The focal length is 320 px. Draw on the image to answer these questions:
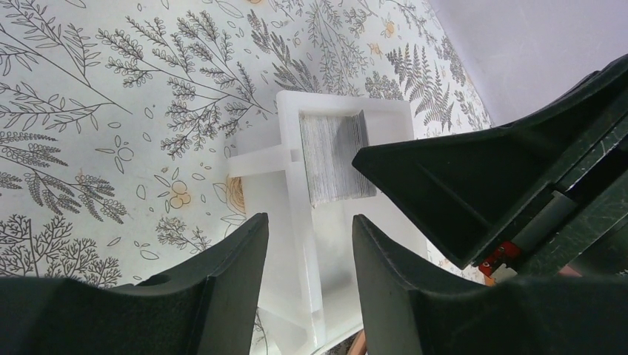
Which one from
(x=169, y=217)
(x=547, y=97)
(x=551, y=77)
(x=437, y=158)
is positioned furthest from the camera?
(x=547, y=97)

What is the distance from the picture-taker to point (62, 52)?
17.1 cm

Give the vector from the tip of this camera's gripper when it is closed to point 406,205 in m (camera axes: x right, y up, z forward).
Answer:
(0.050, 0.005, 0.018)

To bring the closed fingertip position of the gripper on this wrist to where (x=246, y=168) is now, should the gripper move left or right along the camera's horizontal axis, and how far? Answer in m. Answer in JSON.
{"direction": "left", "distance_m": 0.042}

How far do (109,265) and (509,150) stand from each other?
8.52 inches

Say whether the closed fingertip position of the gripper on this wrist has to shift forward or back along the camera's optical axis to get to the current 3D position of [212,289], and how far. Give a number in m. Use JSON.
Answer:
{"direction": "back", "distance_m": 0.080}

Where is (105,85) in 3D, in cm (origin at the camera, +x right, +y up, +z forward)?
(-12.2, 5.5, 18.3)

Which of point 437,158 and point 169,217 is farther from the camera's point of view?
point 169,217

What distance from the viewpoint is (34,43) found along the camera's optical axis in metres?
0.16

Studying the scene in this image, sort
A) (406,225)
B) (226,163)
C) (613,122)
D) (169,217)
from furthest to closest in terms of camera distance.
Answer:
(406,225) > (226,163) > (169,217) > (613,122)

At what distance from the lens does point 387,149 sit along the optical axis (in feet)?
0.56

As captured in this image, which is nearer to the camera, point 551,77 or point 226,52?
point 226,52

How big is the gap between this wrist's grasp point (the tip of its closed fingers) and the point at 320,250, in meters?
0.14

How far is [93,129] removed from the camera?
7.01 inches

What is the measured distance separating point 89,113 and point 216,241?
10.8 centimetres

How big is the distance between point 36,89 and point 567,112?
0.816ft

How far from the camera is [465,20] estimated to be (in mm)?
456

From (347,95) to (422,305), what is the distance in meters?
0.28

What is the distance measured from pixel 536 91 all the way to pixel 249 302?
57.1 cm

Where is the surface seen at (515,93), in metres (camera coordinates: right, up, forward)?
(0.329, 0.144, 0.518)

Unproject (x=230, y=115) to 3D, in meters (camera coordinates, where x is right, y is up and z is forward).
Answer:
(-0.062, 0.048, 0.233)

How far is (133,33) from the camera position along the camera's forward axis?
0.19 meters

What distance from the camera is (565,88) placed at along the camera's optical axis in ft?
1.56

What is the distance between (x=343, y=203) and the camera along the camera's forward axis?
0.30 meters

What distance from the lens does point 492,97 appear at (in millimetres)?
538

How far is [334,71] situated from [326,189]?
16.4 cm

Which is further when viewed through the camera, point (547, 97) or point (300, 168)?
point (547, 97)
